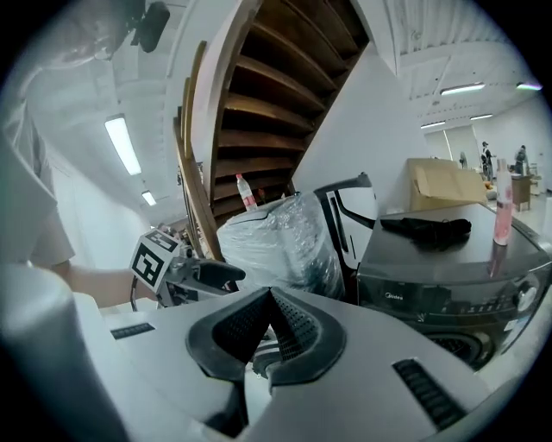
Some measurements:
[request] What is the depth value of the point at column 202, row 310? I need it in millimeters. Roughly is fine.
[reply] 60 millimetres
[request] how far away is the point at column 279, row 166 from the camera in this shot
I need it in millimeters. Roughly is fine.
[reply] 1517 millimetres
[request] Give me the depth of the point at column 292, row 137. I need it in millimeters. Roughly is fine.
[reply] 1375 millimetres
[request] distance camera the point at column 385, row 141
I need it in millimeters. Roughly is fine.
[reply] 960 millimetres
